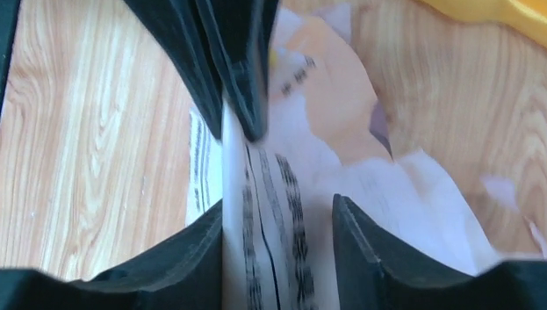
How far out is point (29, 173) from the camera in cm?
27.7

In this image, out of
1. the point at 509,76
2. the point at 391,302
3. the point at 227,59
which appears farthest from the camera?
the point at 509,76

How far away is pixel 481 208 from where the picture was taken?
9.29 inches

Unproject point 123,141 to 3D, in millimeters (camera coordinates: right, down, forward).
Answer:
(-106, -9, 271)

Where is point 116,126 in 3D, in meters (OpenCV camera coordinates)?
(-0.112, -0.021, 0.273)

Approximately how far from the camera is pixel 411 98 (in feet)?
0.817

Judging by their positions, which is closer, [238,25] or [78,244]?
[238,25]

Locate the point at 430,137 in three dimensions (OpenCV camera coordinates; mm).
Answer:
(104, -12, 245)

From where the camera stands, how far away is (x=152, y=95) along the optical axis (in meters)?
0.272

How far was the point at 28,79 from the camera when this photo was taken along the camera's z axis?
285 mm

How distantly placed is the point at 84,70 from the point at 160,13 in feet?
0.759

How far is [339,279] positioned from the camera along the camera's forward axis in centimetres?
13.0

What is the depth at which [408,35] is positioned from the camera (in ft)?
0.833

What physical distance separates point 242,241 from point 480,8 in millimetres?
221

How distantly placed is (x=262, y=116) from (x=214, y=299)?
0.181 ft

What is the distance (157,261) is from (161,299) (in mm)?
22

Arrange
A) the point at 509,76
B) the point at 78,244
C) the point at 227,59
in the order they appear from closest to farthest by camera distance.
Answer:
the point at 227,59
the point at 509,76
the point at 78,244

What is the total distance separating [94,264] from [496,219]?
0.889 ft

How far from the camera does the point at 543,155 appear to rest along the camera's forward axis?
0.235 metres

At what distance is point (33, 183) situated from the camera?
0.276 metres

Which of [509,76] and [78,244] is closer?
[509,76]

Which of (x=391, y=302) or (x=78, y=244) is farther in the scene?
(x=78, y=244)

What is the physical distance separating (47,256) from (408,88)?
0.907 feet
